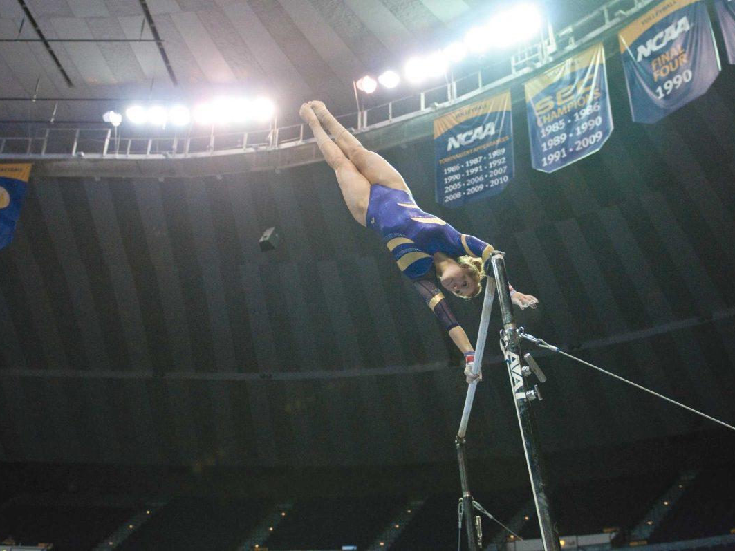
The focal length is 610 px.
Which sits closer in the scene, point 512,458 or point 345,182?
point 345,182

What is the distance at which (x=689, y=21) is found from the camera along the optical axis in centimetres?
1035

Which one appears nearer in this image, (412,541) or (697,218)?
(697,218)

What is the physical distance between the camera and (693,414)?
1546cm

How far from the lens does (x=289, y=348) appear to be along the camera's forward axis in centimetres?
1765

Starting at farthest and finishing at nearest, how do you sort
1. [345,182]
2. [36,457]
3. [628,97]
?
[36,457], [628,97], [345,182]

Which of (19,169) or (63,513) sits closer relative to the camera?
(19,169)

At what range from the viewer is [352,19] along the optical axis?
17.6m

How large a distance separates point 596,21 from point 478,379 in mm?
14788

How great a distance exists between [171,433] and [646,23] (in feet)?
54.9

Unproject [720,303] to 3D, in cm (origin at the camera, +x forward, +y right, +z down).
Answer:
(1424, 826, 65)

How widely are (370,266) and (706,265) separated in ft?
26.3

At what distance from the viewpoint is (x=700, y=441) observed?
16469mm

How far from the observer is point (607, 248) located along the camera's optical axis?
14417mm

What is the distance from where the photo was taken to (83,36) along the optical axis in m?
18.2

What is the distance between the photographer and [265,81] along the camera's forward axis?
64.5 ft

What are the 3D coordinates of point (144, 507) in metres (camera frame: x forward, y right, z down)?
(19.59, -7.25, 7.52)

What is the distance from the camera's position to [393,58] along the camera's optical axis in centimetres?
1884

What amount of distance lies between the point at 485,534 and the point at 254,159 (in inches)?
472

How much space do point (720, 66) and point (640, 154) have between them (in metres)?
2.50

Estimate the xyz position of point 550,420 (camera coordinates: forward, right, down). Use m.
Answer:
(16.78, 5.06, 4.01)

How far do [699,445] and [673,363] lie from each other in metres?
3.01

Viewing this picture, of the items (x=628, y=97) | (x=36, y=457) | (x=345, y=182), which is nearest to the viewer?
(x=345, y=182)
